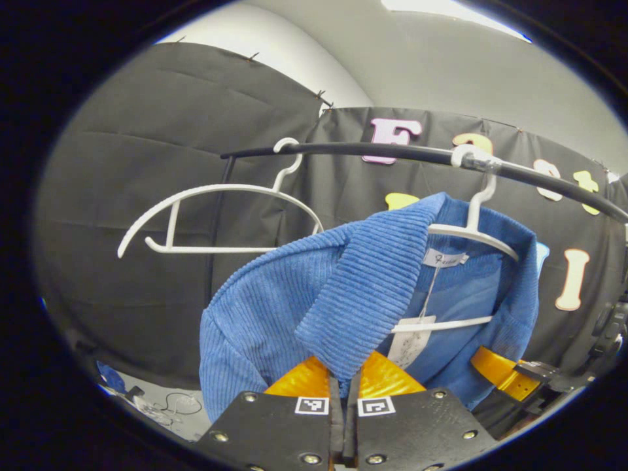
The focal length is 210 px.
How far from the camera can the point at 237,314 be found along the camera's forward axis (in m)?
0.129

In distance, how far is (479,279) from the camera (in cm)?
15.7

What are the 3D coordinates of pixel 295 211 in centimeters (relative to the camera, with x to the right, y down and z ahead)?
(-9.6, -13.7, 105.1)

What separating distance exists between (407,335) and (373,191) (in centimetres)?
90.1

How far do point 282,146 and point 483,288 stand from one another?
0.334 m

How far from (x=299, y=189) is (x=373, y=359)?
105.7cm

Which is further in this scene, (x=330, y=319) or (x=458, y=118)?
(x=458, y=118)

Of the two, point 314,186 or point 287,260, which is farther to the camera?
point 314,186

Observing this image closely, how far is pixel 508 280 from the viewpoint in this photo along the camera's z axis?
13.7cm

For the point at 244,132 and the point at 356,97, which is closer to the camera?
the point at 244,132

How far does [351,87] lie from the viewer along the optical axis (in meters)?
1.807

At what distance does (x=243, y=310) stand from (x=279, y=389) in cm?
7.0

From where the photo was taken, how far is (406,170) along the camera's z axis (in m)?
0.887

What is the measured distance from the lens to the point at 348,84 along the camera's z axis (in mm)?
1749

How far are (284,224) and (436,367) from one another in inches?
38.69

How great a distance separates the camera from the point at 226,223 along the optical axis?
2.908 ft

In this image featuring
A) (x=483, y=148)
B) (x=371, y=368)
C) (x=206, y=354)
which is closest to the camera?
(x=371, y=368)

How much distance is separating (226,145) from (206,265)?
2.170 feet

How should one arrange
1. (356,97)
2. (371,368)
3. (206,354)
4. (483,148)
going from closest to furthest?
(371,368), (206,354), (483,148), (356,97)

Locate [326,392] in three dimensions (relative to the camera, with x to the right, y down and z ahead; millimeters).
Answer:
(2, 84, 72)

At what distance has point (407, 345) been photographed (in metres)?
0.150

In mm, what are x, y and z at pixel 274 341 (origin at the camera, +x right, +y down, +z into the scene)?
(-31, 86, 132)

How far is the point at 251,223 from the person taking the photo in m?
0.975
